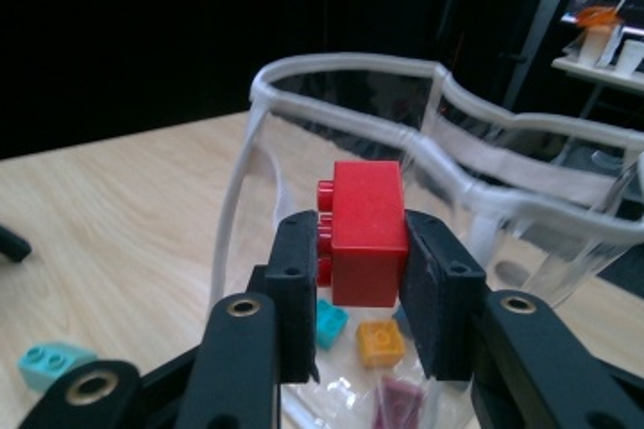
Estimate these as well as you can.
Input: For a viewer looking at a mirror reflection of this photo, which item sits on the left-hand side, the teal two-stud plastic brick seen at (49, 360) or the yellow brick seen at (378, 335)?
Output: the yellow brick
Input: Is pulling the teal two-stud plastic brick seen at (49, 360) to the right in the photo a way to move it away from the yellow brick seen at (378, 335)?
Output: no
